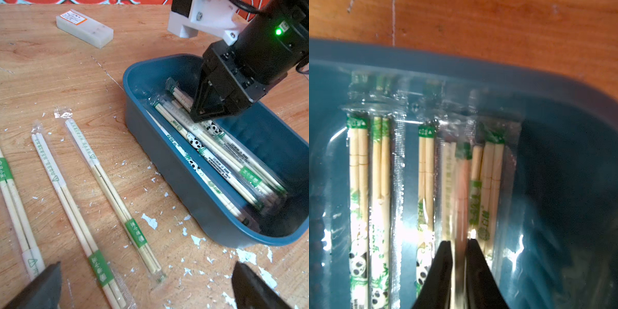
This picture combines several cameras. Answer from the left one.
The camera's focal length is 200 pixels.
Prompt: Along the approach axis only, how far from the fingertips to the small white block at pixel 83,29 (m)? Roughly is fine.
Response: 0.36

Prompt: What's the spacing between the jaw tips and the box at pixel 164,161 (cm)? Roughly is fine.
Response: 14

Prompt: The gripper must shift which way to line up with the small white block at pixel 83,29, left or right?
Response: left

